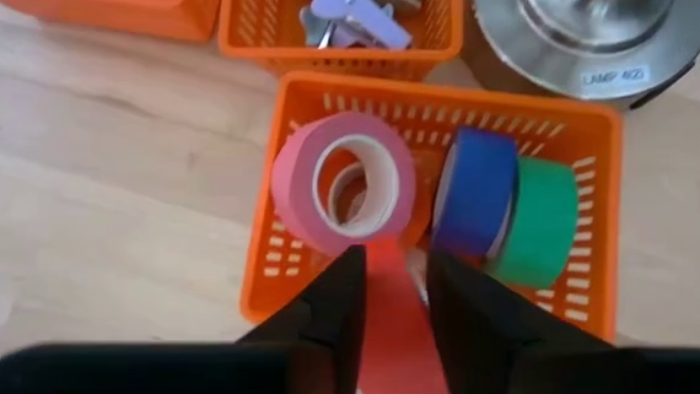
Let me know whether the blue tape roll at pixel <475, 198> is farther from the camera than 10 cm.
1) Yes 2) No
Answer: 1) Yes
distance camera the red roll at pixel <394, 333>
1) 35.7 cm 2) 18.2 cm 3) 9.3 cm
Answer: 3) 9.3 cm
Of the green tape roll at pixel <539, 220> and the point at <398, 359>, is the latter farther from the camera?
1) Yes 2) No
Answer: 2) No
From where this photo was taken, how far away is the small orange basket at pixel <586, 136>?
1) 48.5 cm 2) 17.8 cm 3) 10.8 cm 4) 29.4 cm
Answer: 2) 17.8 cm
Depth check: which is nearer the camera, the point at <412, 349> or the point at <496, 209>?
1) the point at <412, 349> 2) the point at <496, 209>
Answer: 1) the point at <412, 349>
Distance to the point at <163, 134> exceeds distance to the point at <628, 98> by how much?
1) 10.1 cm 2) 1.0 cm 3) 4.7 cm 4) 2.1 cm
Answer: 3) 4.7 cm
What's the z-distance of the point at <590, 275> from the camera?
1) 32.3 cm 2) 16.7 cm
Answer: 2) 16.7 cm
